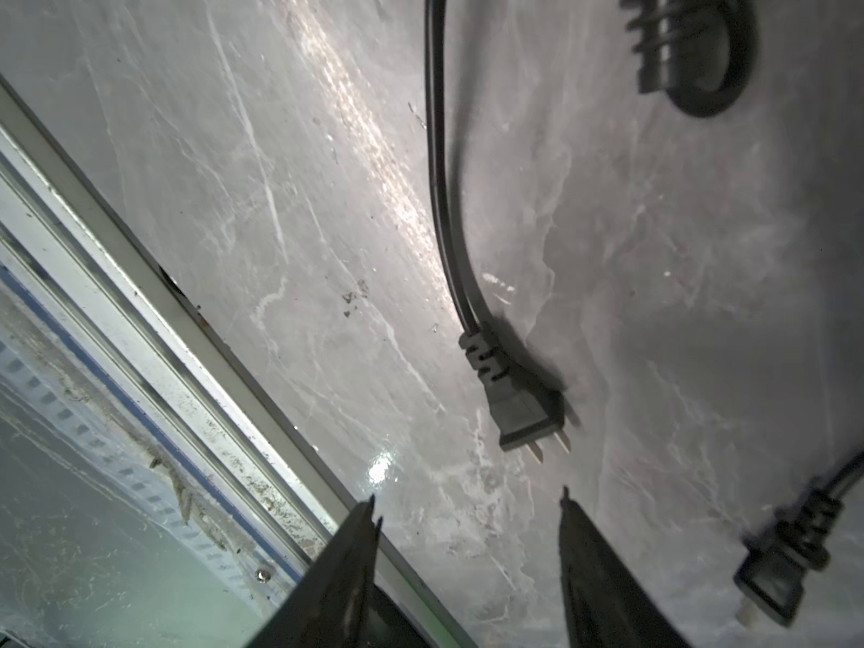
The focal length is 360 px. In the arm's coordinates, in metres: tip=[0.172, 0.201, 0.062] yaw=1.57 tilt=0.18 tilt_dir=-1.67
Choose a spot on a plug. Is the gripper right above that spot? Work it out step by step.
Plug: pixel (528, 404)
Going straight down, the gripper lands at: (482, 388)
Error right in the picture ~ 0.018 m
Error up in the picture ~ 0.004 m
Picture right, in the arm's axes = (cos(yaw), sin(yaw)) = (cos(1.57), sin(1.57)) = (0.001, 1.000)
Picture up, in the arm's axes = (-sin(yaw), cos(yaw)) = (-1.000, 0.001)
Move = error right * picture right + error up * picture up = 0.018 * (0.001, 1.000) + 0.004 * (-1.000, 0.001) = (-0.004, 0.018) m
Target = tip + move = (0.172, 0.201) + (-0.004, 0.018) = (0.168, 0.219) m
Distance to move = sqrt((-0.004)**2 + 0.018**2) = 0.018 m
Lined up (within 0.02 m)? 0.018 < 0.02, so yes
